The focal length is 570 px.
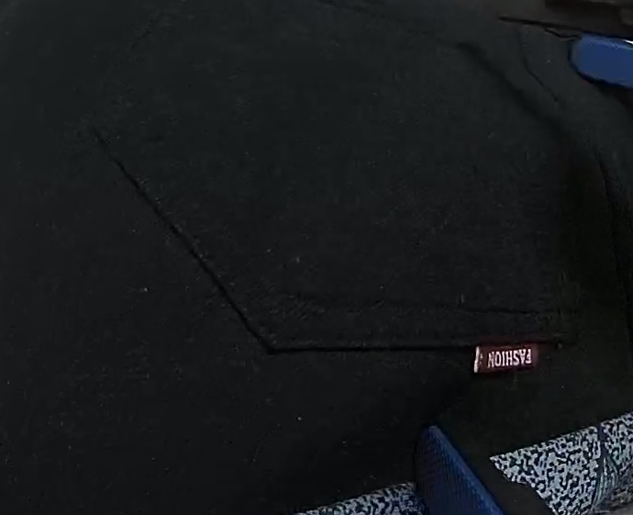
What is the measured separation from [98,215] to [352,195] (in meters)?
0.053

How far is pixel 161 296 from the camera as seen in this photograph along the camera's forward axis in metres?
0.099

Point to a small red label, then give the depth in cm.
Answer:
(505, 358), 12.5 cm

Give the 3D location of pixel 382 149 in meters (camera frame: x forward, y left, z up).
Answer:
(0.128, -0.016, 0.025)

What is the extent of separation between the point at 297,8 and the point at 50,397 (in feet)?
0.355

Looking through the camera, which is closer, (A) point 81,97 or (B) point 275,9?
(A) point 81,97

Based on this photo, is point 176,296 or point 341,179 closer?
point 176,296

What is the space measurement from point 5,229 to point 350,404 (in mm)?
75

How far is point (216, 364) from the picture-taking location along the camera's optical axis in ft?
0.325

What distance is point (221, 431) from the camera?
95mm

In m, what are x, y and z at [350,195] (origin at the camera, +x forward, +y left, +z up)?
(0.121, -0.008, 0.013)

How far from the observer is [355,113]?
0.129m

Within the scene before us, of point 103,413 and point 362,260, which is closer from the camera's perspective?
point 103,413

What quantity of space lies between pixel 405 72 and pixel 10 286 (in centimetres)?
10.6

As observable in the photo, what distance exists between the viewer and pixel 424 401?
0.114m

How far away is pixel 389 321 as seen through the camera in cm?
11.4

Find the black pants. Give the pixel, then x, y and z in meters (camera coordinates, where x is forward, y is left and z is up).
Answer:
(262, 201), at (0.113, 0.011, 0.011)

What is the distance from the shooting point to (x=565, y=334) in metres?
0.136

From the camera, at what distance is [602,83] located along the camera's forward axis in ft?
0.664
